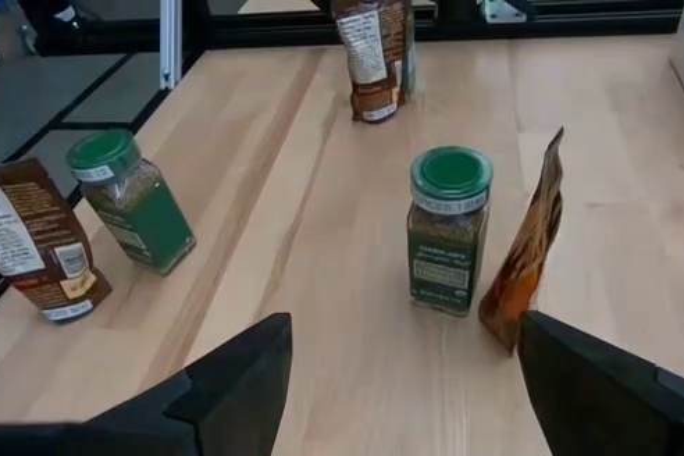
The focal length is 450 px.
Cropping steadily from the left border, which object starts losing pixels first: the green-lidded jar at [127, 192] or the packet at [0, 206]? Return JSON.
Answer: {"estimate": "the packet"}
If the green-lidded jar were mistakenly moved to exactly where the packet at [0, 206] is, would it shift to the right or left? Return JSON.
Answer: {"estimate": "left"}
